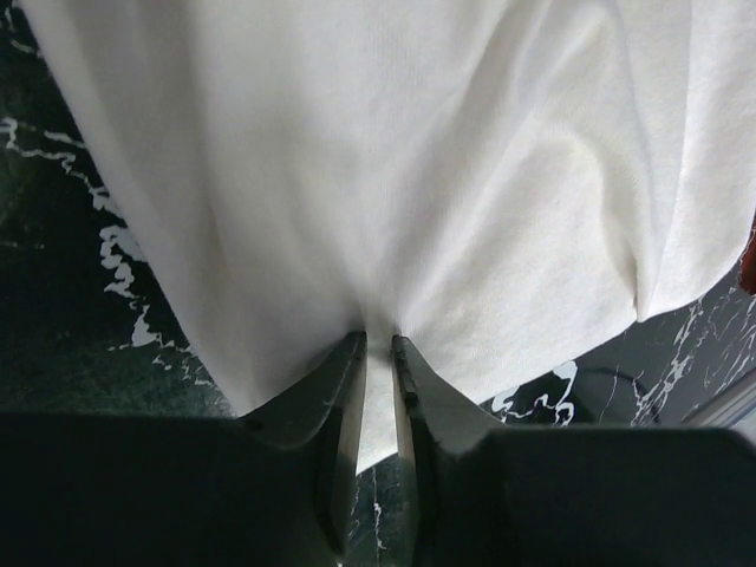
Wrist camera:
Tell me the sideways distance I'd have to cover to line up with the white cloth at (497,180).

It's 3.9 cm to the right.

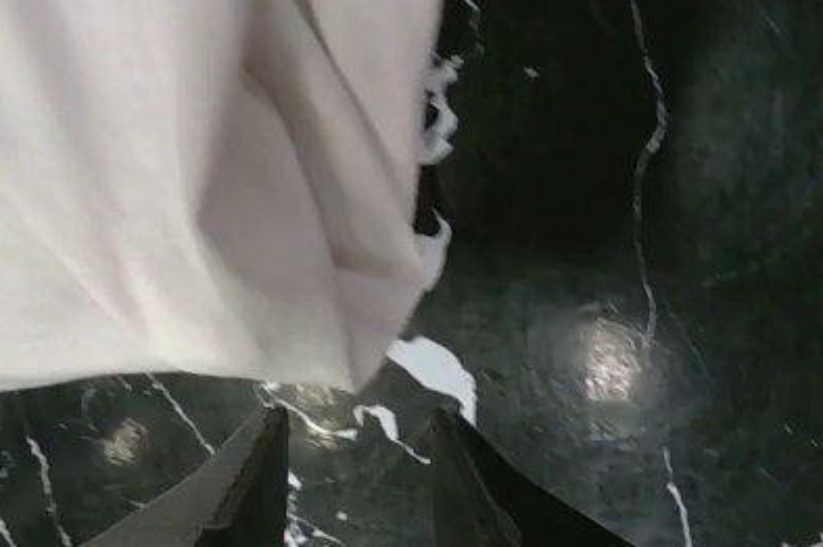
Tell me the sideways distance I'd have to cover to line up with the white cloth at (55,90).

It's 5.6 cm to the left.

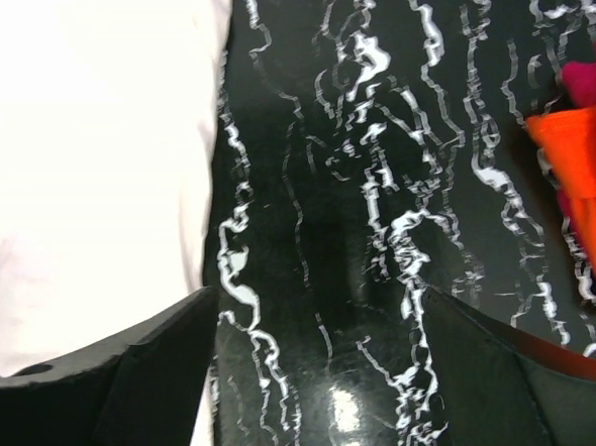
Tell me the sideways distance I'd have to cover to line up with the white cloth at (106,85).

It's 16.2 cm to the left.

